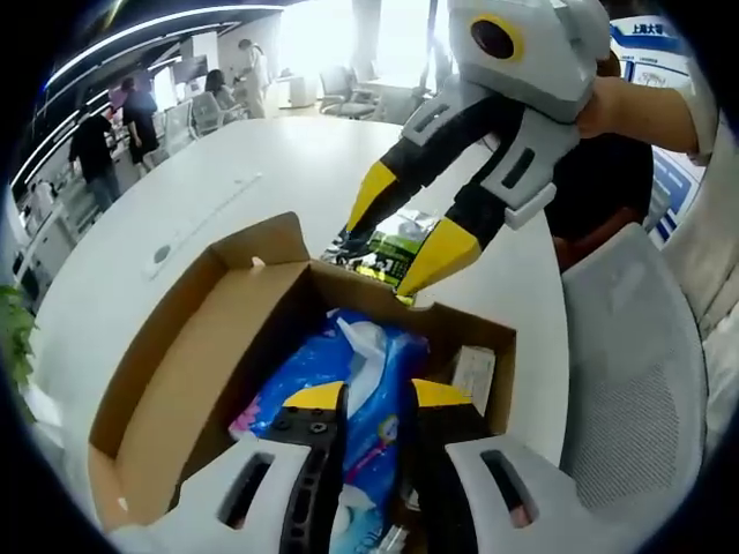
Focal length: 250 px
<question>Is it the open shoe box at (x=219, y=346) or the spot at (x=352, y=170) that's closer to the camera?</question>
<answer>The open shoe box at (x=219, y=346) sits closer.</answer>
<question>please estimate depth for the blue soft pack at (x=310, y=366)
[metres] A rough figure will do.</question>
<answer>Depth: 0.15 metres.</answer>
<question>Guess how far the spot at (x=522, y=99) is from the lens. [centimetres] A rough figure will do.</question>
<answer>Depth: 9 centimetres.</answer>
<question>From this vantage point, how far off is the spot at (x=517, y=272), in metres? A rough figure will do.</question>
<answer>I'd say 0.30 metres.</answer>
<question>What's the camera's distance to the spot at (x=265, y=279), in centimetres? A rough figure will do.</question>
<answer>Approximately 18 centimetres.</answer>
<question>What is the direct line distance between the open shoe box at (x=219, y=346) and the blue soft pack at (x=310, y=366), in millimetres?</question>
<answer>I'd say 65 millimetres.</answer>
